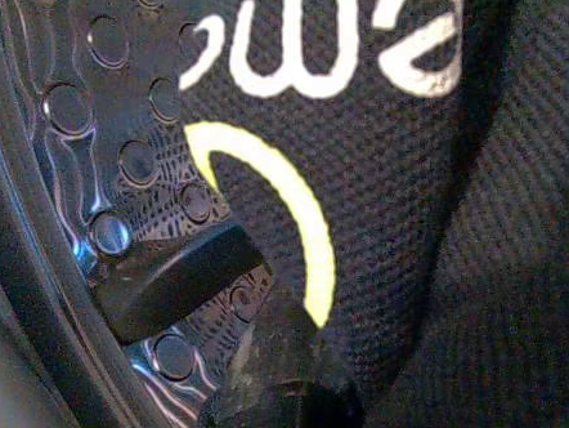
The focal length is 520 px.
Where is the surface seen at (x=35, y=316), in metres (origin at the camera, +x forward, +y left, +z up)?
(0.189, 0.089, -0.036)

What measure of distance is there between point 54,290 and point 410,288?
173 millimetres

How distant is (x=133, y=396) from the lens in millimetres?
211

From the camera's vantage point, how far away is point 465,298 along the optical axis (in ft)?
0.18

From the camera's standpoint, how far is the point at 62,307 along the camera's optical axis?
0.20 metres

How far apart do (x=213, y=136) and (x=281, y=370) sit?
0.03 m

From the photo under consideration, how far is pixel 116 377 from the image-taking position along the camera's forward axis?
0.21m

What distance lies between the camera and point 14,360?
164 mm

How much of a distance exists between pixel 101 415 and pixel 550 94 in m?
0.20

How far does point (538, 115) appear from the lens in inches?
2.07

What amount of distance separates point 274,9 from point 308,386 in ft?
0.14

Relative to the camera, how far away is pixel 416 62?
53mm

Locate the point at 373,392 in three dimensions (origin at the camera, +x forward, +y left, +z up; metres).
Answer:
(0.058, -0.010, -0.020)

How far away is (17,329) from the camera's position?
18.1cm

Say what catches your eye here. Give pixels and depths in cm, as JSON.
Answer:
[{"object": "dark garment", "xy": [425, 152], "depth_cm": 5.3}]
